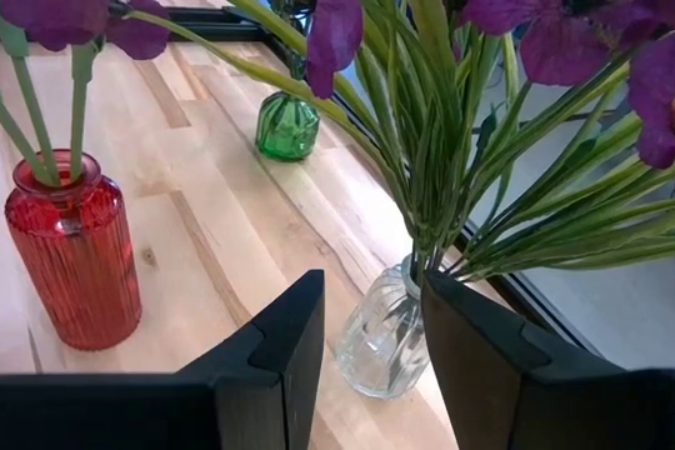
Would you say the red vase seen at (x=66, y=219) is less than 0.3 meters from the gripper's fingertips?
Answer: Yes
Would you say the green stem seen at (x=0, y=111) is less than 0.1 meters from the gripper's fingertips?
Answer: No
